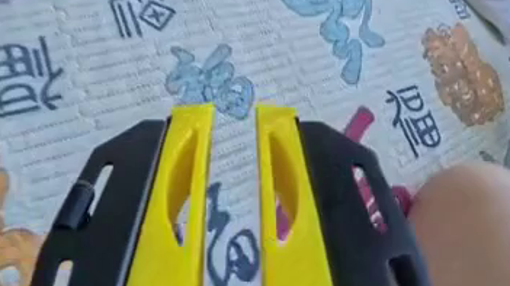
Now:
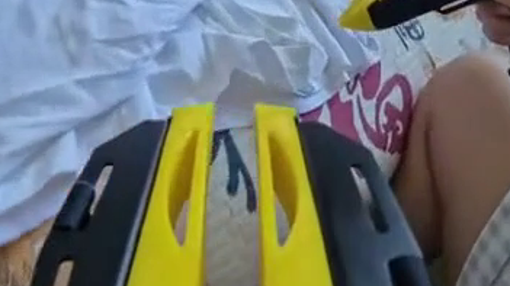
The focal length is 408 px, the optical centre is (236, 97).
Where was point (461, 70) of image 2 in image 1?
[465, 194]
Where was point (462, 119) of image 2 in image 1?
[454, 252]
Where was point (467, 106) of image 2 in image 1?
[462, 238]
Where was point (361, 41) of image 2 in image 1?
hidden
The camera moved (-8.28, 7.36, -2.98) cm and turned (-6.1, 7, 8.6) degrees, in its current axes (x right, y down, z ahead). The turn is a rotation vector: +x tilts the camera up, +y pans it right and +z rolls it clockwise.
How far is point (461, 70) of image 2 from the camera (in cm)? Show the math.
Match in image 1: (465, 194)
Lens distortion: too large to triangulate
Estimated depth ≈ 55.9 cm
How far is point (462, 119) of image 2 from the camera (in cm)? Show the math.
Match in image 1: (454, 252)
Lens distortion: too large to triangulate
Estimated depth ≈ 52.9 cm
